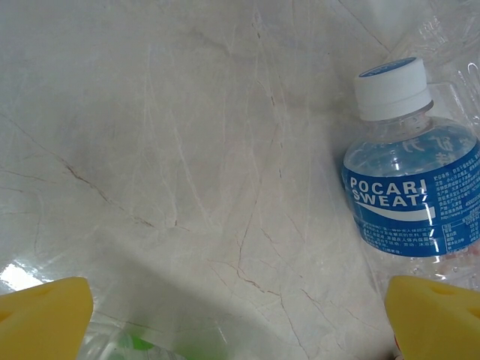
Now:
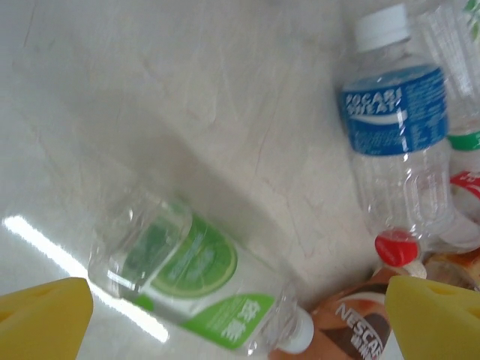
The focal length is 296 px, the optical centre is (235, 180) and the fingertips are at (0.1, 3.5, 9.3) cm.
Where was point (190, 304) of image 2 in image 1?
out of view
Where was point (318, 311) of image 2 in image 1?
out of view
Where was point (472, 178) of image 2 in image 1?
out of view
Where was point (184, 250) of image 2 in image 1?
out of view
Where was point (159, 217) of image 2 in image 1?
out of view
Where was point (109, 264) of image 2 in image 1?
out of view
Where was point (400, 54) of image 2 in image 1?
[421, 125]
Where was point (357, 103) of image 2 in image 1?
[365, 189]
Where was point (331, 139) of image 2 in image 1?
[333, 216]
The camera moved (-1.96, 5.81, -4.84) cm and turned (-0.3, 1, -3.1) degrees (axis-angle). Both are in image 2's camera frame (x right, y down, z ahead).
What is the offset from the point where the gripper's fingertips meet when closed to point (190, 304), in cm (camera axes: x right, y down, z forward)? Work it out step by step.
In image 1: out of view, so can't triangulate
Estimated depth ≈ 15.2 cm
Right of the camera = (x - centre x) * depth / focal length = (190 - 235) * 15.2 / 296 = -2.3 cm
Down from the camera = (y - centre y) * depth / focal length = (304 - 180) * 15.2 / 296 = 6.4 cm
From the fingertips = (right, down, depth) - fingertips = (-2.3, 6.4, 15.2) - (0.1, 3.5, 9.3) = (-2.4, 2.9, 5.9) cm
Would the fingertips close on that exact spot? no
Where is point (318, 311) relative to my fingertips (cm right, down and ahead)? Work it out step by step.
In image 1: out of view, so can't triangulate
Estimated depth ≈ 24.4 cm
Right of the camera = (x - centre x) * depth / focal length = (318 - 235) * 24.4 / 296 = 6.8 cm
Down from the camera = (y - centre y) * depth / focal length = (311 - 180) * 24.4 / 296 = 10.8 cm
From the fingertips = (right, down, depth) - fingertips = (6.8, 10.8, 24.4) - (0.1, 3.5, 9.3) = (6.7, 7.3, 15.1) cm
Would the fingertips close on that exact spot? no
